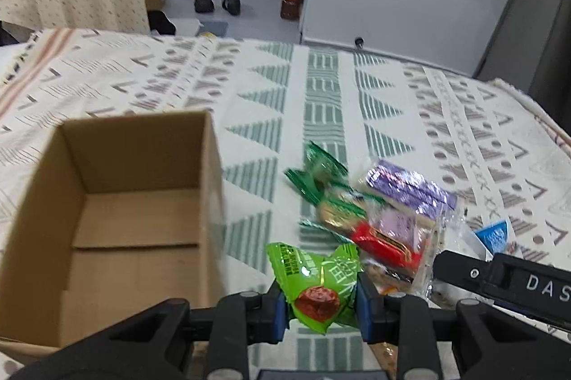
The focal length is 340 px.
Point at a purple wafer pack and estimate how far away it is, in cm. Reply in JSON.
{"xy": [411, 183], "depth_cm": 36.2}
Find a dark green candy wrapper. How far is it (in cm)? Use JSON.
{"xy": [317, 170], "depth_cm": 34.8}
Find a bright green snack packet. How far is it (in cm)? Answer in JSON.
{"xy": [317, 287], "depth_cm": 13.4}
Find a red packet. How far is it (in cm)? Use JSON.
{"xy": [384, 244], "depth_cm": 29.3}
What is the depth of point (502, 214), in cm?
39.6
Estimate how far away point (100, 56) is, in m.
0.494
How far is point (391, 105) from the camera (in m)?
0.507
